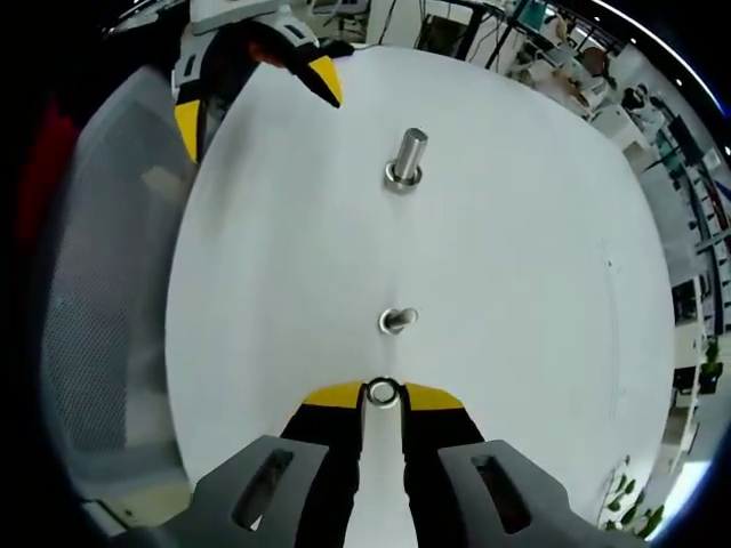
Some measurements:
(1) Which one's nearer, the small bolt at (396, 321) or the point at (254, 212)?
Solution: the small bolt at (396, 321)
(2) Which of the two, the large bolt at (406, 158) or the small washer at (383, 394), is further from the camera?
Solution: the large bolt
(3) So how far away from us is the point at (417, 338) in this picture?
Solution: 0.193 meters
(4) i need the depth for the point at (211, 395)
Solution: 0.159 meters
(5) Along the camera's optical axis, how much farther is the point at (555, 191) than the point at (254, 240)?
Solution: 0.070 meters
